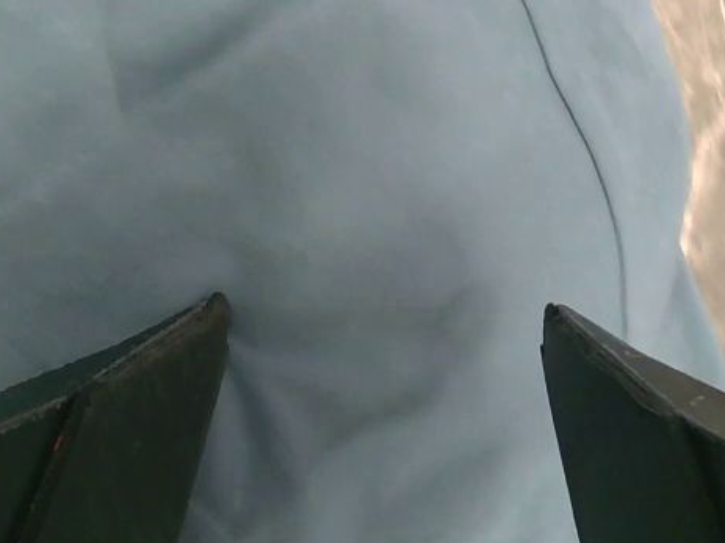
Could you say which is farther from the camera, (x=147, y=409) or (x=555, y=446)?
(x=555, y=446)

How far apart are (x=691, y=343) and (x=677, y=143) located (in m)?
0.089

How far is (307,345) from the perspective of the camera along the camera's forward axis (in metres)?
0.172

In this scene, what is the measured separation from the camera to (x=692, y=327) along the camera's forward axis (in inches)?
10.26

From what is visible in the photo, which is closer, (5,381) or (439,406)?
(5,381)

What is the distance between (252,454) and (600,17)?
0.682 ft

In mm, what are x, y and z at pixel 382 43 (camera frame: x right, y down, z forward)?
(6, -70, 186)

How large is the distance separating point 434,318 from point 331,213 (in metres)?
0.048

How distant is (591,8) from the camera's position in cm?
23.3

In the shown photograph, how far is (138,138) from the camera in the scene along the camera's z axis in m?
0.151

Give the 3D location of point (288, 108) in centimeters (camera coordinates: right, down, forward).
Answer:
(-2.0, -4.5, 17.0)

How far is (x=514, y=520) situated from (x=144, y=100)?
173mm

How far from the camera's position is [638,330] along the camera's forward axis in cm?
24.2

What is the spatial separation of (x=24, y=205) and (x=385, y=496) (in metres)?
0.123

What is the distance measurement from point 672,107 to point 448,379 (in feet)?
0.547

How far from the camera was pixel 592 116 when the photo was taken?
23.2 cm

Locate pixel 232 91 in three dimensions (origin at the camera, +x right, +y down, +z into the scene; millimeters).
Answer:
(-34, -48, 163)

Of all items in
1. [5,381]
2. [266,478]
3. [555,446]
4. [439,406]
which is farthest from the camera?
[555,446]

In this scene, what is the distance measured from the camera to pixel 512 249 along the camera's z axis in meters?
0.209

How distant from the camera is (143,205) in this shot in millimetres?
151

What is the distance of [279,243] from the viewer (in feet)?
0.552

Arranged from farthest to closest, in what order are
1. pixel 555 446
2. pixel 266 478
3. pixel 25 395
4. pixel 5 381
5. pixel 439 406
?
pixel 555 446 > pixel 439 406 > pixel 266 478 > pixel 5 381 > pixel 25 395

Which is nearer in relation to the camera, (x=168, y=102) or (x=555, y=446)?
(x=168, y=102)
